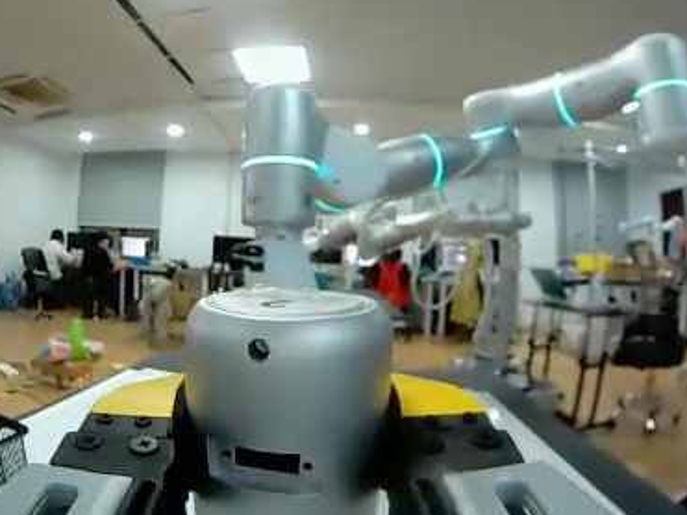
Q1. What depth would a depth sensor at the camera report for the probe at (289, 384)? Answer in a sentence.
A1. Relative to the camera, the probe at (289, 384) sits at a depth of 0.08 metres.

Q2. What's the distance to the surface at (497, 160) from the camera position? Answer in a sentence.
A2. The surface at (497, 160) is at a depth of 0.71 metres.

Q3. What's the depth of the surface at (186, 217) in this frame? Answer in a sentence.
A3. The distance between the lens and the surface at (186, 217) is 5.17 metres.

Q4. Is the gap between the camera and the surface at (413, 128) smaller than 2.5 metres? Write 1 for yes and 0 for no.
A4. 0

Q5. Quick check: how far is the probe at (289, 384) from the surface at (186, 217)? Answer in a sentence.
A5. A straight line from the probe at (289, 384) to the surface at (186, 217) would be 5.57 metres long.

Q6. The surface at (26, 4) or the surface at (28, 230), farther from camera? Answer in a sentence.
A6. Of the surface at (26, 4) and the surface at (28, 230), the more distant from the viewpoint is the surface at (28, 230).

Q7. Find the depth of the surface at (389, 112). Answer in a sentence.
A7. Looking through the camera, the surface at (389, 112) is about 4.09 metres away.

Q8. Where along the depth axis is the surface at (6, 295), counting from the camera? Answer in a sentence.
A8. Measured from the camera, the surface at (6, 295) is 3.76 metres away.

